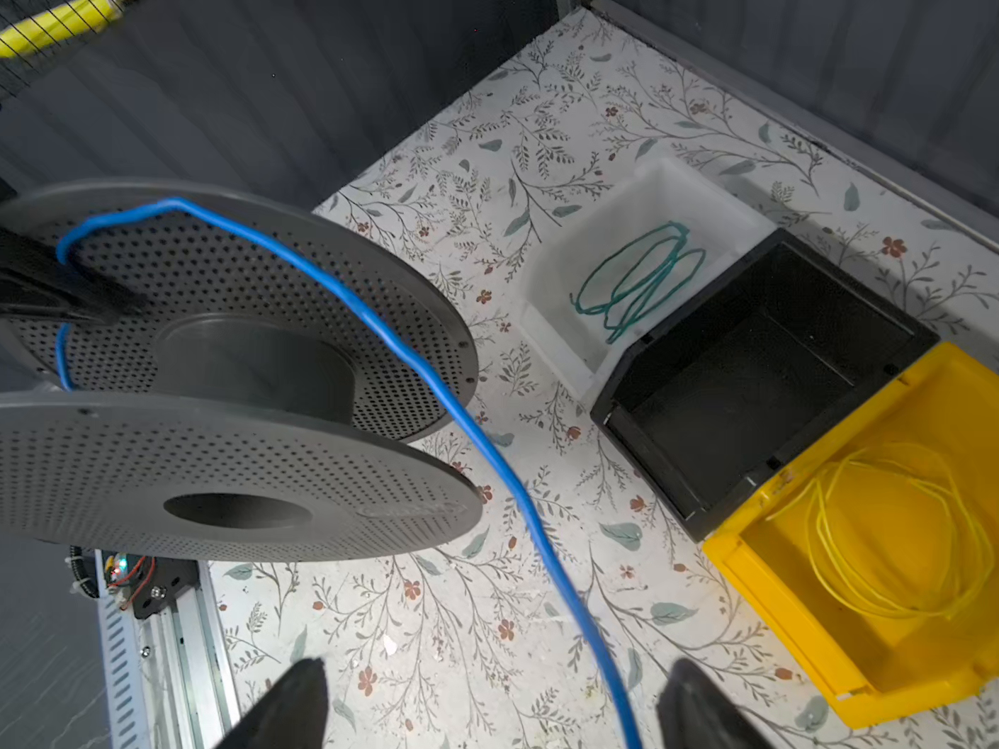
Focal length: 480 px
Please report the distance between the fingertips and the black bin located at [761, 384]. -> That's about 364 millimetres.
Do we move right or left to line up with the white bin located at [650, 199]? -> For the white bin located at [650, 199], it's right.
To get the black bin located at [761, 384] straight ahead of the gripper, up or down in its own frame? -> The gripper should go down.
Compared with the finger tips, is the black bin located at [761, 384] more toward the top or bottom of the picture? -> The black bin located at [761, 384] is nearer the top of the picture than the finger tips.
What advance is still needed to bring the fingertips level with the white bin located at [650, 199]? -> Estimated 388 millimetres.
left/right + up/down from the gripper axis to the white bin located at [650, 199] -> It's 140 millimetres to the right and 58 millimetres up in the gripper's frame.
